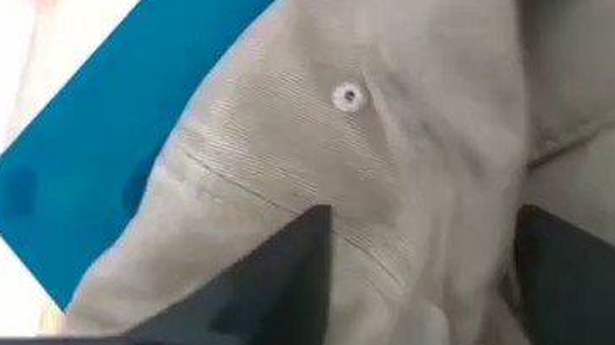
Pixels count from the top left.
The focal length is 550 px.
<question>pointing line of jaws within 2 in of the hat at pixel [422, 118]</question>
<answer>Yep.</answer>
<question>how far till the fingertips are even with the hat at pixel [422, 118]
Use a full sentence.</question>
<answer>The gripper's remaining advance to be level with the hat at pixel [422, 118] is 2.2 cm.</answer>
